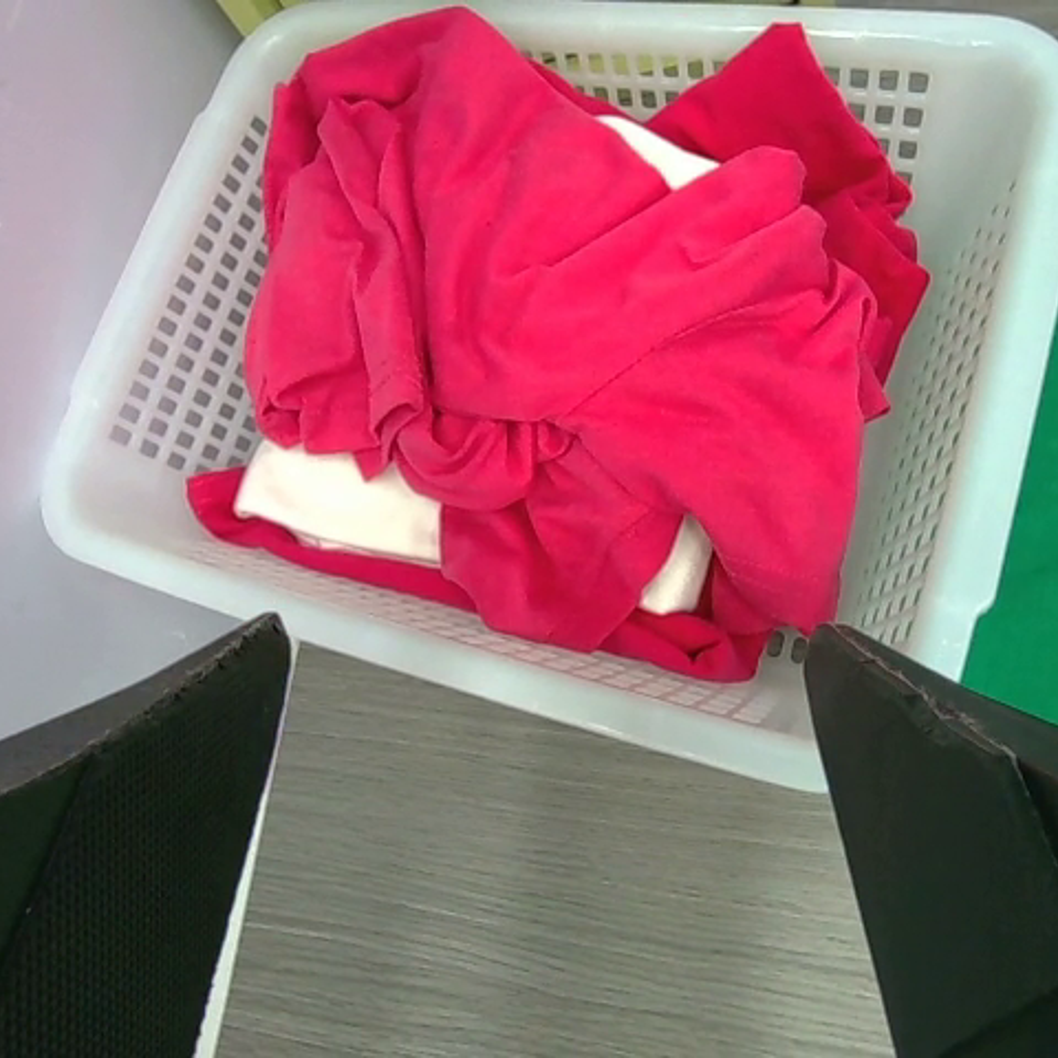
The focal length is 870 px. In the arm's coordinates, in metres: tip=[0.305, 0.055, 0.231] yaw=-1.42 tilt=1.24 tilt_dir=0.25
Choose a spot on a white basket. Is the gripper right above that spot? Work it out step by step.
White basket: at (973, 100)
Spot straight below the gripper: (666, 724)
Error right in the picture ≈ 0.116 m
Error up in the picture ≈ 0.210 m
Picture right, in the arm's axes = (cos(yaw), sin(yaw)) = (cos(-1.42), sin(-1.42)) = (0.150, -0.989)
Picture up, in the arm's axes = (-sin(yaw), cos(yaw)) = (0.989, 0.150)
Move = error right × picture right + error up × picture up = 0.116 × (0.150, -0.989) + 0.210 × (0.989, 0.150) = (0.225, -0.083) m
Target = tip + move = (0.305, 0.055) + (0.225, -0.083) = (0.530, -0.028) m
Distance to move = √(0.225² + (-0.083)²) = 0.240 m
Lined up (within 0.02 m)? 0.240 ≥ 0.02, so no
